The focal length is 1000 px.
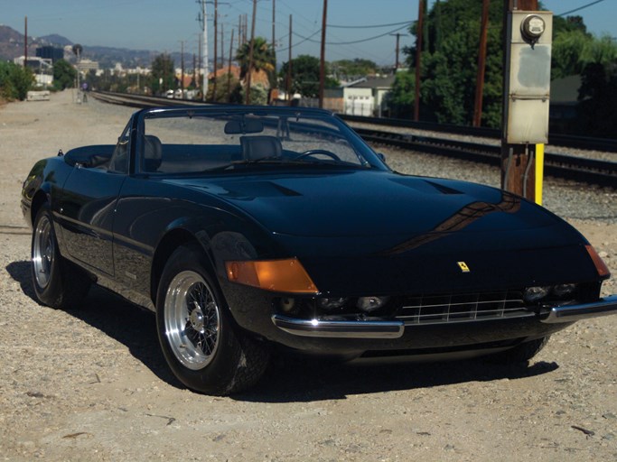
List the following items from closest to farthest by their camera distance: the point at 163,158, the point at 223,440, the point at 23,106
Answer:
the point at 223,440
the point at 163,158
the point at 23,106

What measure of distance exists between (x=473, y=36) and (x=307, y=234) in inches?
2644

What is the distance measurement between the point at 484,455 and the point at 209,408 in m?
1.24

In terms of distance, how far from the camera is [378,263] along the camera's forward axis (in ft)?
13.5

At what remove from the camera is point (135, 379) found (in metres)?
4.81

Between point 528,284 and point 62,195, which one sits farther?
point 62,195

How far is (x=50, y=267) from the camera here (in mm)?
6461

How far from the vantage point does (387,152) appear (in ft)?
78.2

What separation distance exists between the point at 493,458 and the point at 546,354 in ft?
5.77

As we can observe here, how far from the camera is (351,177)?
209 inches

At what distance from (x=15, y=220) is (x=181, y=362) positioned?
710 cm

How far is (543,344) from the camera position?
16.3 ft

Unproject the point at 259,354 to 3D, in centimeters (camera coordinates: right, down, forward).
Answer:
(-21, 53, 429)

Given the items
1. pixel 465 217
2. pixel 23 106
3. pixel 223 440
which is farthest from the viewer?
pixel 23 106

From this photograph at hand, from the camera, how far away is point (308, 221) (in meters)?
4.33

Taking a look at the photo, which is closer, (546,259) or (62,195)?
(546,259)

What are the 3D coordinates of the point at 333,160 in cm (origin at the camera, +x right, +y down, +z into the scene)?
(15, -41, 576)

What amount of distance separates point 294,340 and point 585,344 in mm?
2212

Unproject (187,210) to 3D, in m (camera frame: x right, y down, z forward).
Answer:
(-0.56, -0.09, 4.61)

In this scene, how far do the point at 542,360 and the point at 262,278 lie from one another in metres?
1.92

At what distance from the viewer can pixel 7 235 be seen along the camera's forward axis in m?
9.91

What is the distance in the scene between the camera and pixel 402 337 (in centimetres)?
409
